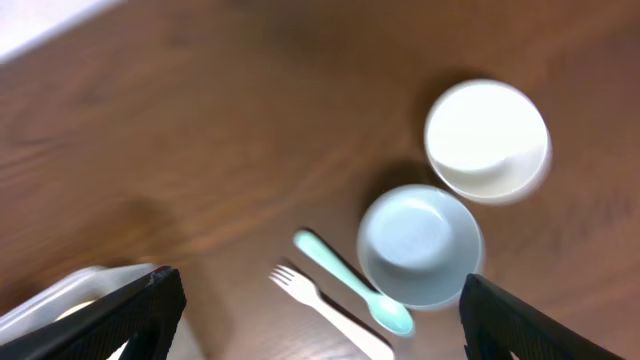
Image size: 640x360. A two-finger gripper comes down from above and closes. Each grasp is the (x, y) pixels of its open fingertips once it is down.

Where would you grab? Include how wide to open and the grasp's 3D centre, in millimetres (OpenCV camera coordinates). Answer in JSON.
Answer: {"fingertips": [[420, 267], [448, 307]], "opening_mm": 49, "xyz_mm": [125, 115, 343]}

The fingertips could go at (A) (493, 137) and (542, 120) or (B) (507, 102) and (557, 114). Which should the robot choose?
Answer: A

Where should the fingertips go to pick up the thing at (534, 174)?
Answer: [[452, 85], [472, 125]]

